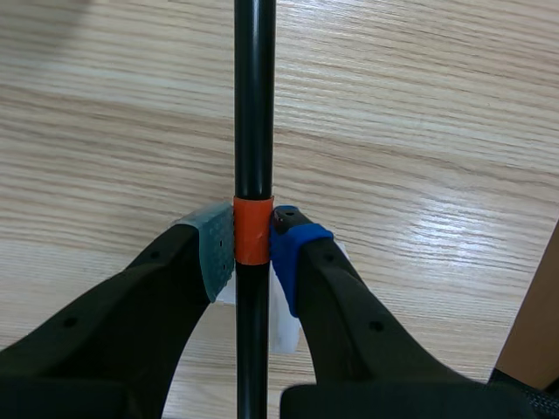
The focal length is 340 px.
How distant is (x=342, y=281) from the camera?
7.6 centimetres

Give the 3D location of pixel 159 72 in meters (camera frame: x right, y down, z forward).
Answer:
(-0.060, -0.065, 0.163)

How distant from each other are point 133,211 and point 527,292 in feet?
0.80

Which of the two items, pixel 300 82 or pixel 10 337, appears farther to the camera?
pixel 10 337

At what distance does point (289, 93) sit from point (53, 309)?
0.18 m

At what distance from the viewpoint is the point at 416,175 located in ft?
0.61

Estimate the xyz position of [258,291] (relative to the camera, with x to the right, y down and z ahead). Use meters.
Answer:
(-0.009, 0.027, 0.112)

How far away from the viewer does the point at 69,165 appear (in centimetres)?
17.4

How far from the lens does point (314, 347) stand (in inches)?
3.43

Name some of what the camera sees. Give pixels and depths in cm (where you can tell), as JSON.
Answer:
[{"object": "orange band", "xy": [251, 230]}, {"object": "rod", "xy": [254, 105], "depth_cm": 9.5}]

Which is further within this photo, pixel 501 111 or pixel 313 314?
pixel 501 111

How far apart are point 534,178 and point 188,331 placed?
7.85 inches

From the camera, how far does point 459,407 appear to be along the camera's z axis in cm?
4.2

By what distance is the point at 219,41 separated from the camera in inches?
6.28

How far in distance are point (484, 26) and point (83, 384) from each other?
0.20 meters

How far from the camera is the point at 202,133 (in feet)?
0.57

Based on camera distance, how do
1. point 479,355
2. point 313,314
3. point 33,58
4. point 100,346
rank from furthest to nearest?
point 479,355
point 33,58
point 313,314
point 100,346

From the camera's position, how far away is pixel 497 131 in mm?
180
